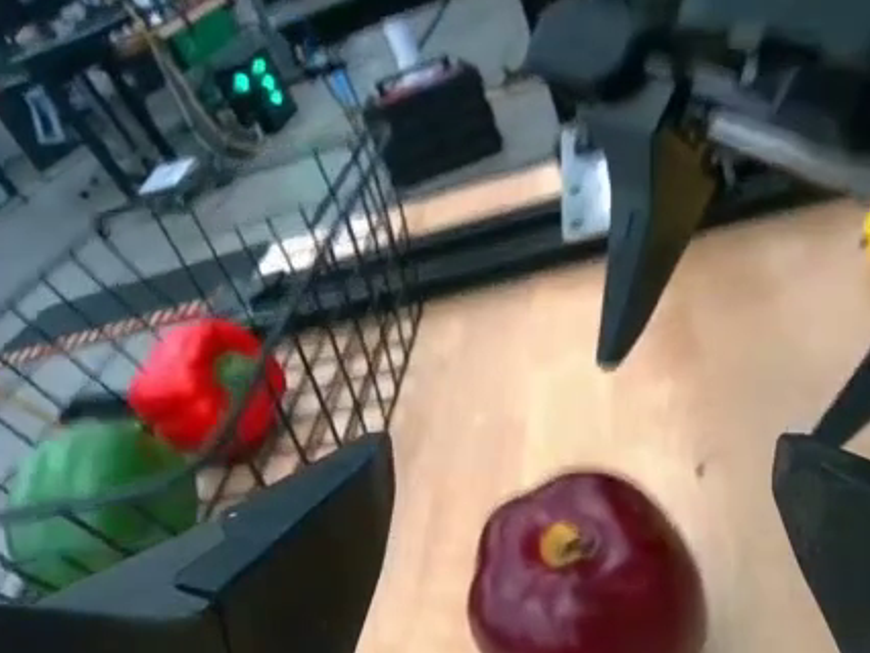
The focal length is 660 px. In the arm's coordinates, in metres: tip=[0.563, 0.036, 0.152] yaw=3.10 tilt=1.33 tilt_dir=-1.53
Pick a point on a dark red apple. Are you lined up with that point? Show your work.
Dark red apple: at (589, 619)
Going straight down, the gripper lands: below the picture
Offset right in the picture ≈ -0.019 m
Offset up in the picture ≈ 0.024 m
Picture right, in the arm's axes = (cos(yaw), sin(yaw)) = (cos(3.10), sin(3.10)) = (-0.999, 0.042)
Picture up, in the arm's axes = (-sin(yaw), cos(yaw)) = (-0.042, -0.999)
Move = offset right * picture right + offset up * picture up = -0.019 * (-0.999, 0.042) + 0.024 * (-0.042, -0.999) = (0.018, -0.025) m
New position = tip + move = (0.563, 0.036) + (0.018, -0.025) = (0.581, 0.011) m
Length of the move = sqrt(0.018^2 + (-0.025)^2) = 0.031 m
Lined up (within 0.02 m)? 0.031 >= 0.02, so no
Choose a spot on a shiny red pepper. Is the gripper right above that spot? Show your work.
Shiny red pepper: at (197, 372)
Going straight down, the gripper lands: below the picture
Offset right in the picture ≈ -0.226 m
Offset up in the picture ≈ 0.213 m
Picture right, in the arm's axes = (cos(yaw), sin(yaw)) = (cos(3.10), sin(3.10)) = (-0.999, 0.042)
Picture up, in the arm's axes = (-sin(yaw), cos(yaw)) = (-0.042, -0.999)
Move = offset right * picture right + offset up * picture up = -0.226 * (-0.999, 0.042) + 0.213 * (-0.042, -0.999) = (0.217, -0.222) m
New position = tip + move = (0.563, 0.036) + (0.217, -0.222) = (0.780, -0.186) m
Length of the move = sqrt(0.217^2 + (-0.222)^2) = 0.310 m
Lined up (within 0.02 m)? 0.310 >= 0.02, so no
